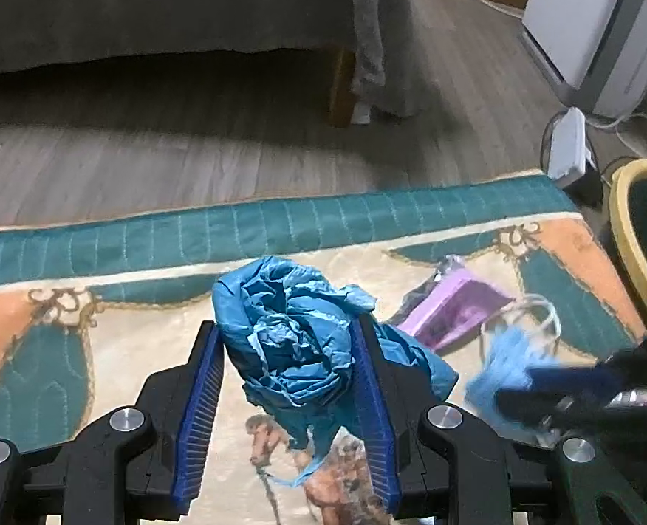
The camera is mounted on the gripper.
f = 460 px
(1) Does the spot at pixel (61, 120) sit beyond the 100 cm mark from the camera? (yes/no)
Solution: no
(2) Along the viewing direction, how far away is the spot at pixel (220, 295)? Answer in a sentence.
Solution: It's about 11.9 cm away.
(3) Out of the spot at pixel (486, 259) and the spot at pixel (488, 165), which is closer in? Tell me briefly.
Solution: Closer: the spot at pixel (486, 259)
